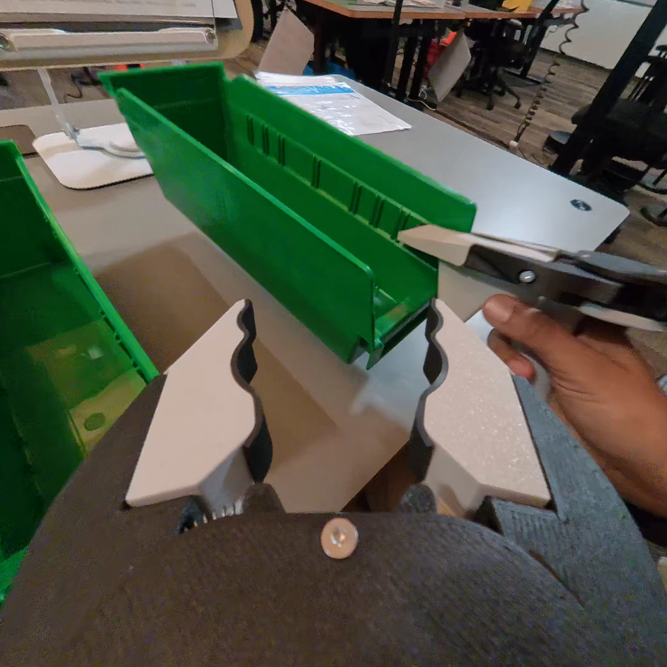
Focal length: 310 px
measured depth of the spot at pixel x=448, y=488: 2.7 inches
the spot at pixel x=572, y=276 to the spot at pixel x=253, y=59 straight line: 173.3 inches
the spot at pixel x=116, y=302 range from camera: 11.5 inches
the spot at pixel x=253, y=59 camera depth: 129.6 inches
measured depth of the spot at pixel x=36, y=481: 7.9 inches
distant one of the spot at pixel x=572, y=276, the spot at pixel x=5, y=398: the spot at pixel x=5, y=398
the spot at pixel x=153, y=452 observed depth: 2.7 inches
